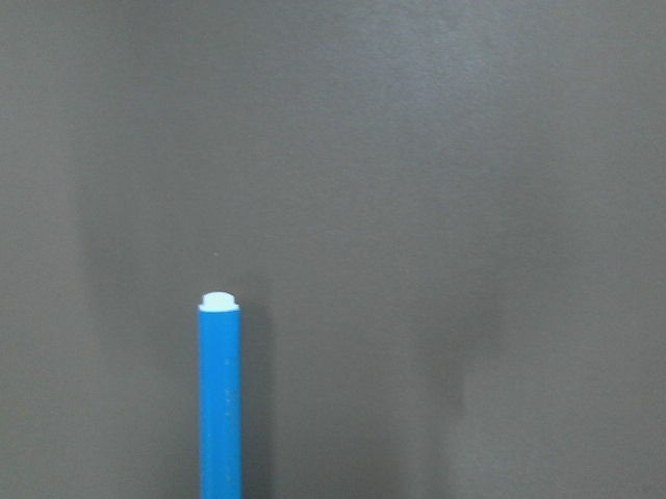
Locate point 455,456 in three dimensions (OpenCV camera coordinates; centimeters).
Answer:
(4.8, 8.2, 18.8)

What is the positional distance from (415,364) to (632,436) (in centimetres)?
8.7

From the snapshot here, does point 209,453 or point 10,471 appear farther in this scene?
point 10,471

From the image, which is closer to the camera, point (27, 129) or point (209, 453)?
point (209, 453)

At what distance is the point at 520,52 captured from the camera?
7.47 inches

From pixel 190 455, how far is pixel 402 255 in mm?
118

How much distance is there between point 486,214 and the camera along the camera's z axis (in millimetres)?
190

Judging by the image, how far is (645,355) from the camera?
185 millimetres

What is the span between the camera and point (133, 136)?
19.9 centimetres

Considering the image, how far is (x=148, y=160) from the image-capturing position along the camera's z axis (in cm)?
19.8

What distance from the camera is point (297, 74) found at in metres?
0.196

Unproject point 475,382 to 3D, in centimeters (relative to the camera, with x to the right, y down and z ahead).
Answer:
(5.6, 5.3, 18.9)

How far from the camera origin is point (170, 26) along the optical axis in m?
0.199

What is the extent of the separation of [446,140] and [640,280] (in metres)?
0.092

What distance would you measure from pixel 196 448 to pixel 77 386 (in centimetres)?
5.6

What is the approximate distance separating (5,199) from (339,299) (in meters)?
0.147

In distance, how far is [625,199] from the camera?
0.611 ft

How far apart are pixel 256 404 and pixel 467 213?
11.4 centimetres

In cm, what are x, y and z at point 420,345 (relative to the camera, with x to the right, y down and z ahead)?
(3.5, 3.9, 19.0)

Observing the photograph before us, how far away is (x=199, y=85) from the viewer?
198mm
